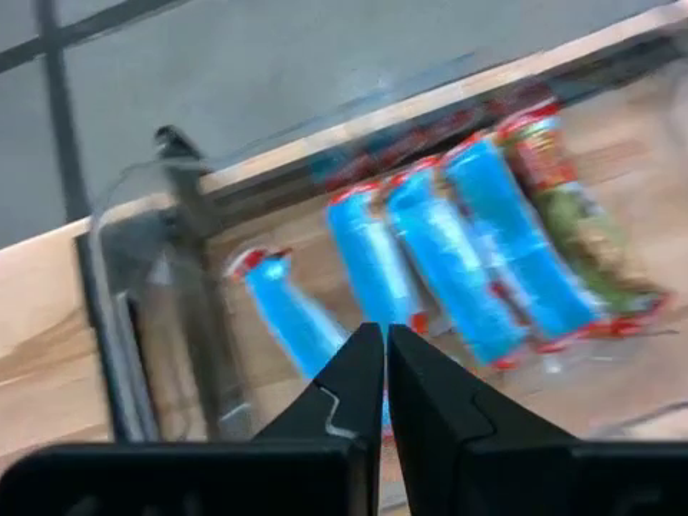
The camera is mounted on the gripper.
Measured in 3D, the distance from point (x=36, y=353) to the blue-and-red bars at (x=452, y=251) is 28 centimetres.
The blue-and-red bars at (x=452, y=251) lies at roughly 25 centimetres from the camera.
Between point (x=346, y=347) and point (x=637, y=58), the one closer to the camera is point (x=346, y=347).
